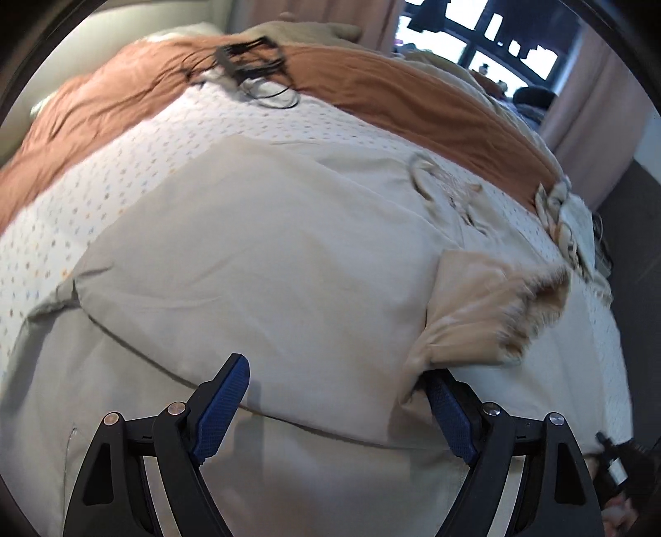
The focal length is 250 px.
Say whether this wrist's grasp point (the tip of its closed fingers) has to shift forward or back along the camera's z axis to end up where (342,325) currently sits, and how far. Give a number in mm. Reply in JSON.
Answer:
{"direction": "forward", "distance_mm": 40}

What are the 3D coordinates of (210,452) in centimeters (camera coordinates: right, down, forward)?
(-4.1, 5.6, 6.5)

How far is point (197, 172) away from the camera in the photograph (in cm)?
22.5

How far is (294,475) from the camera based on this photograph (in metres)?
0.11

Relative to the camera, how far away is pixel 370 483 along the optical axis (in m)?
0.11

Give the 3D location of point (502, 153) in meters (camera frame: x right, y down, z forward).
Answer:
(0.443, -0.344, 0.477)

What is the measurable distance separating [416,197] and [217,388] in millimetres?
299

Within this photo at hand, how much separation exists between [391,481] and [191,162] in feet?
1.12

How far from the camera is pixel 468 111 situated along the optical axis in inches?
17.12

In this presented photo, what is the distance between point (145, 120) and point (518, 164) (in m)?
0.87

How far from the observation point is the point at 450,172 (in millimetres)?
414

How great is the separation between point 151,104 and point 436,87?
0.63 metres

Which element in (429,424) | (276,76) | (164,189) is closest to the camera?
(429,424)

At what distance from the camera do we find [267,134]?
0.33 meters

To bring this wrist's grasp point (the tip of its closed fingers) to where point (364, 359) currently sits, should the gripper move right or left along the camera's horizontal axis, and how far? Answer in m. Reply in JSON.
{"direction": "right", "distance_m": 0.022}

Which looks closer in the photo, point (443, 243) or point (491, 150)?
point (443, 243)

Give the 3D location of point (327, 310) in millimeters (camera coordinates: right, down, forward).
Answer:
(-3, 16, 174)

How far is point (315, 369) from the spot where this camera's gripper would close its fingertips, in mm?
25

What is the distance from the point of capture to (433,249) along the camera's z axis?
0.24 meters

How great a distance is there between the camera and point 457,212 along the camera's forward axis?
319 mm

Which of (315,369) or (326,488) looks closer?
(326,488)

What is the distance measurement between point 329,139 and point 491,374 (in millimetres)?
383

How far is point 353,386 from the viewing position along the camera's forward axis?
0.482 ft

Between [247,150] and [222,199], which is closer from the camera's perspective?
[222,199]

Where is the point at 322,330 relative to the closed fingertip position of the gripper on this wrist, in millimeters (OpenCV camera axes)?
(-5, -6, 34)

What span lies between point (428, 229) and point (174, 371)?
0.870 ft

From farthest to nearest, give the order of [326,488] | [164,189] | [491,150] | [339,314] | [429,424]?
1. [491,150]
2. [164,189]
3. [339,314]
4. [429,424]
5. [326,488]
